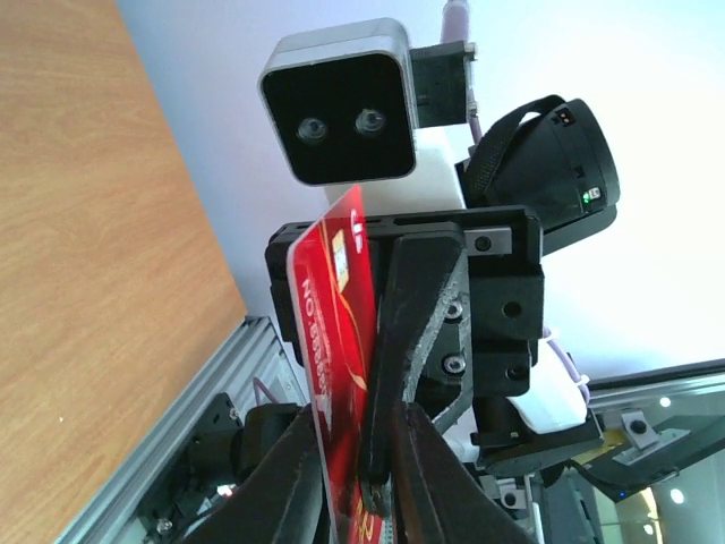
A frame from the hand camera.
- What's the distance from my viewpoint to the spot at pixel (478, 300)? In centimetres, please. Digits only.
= 16.8
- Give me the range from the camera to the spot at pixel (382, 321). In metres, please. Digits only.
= 0.121
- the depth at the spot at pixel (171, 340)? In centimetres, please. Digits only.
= 55.8
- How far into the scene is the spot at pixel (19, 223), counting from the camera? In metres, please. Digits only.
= 0.401
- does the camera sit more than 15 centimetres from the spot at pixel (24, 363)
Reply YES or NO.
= YES.
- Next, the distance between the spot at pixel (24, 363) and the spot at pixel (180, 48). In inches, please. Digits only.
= 19.6
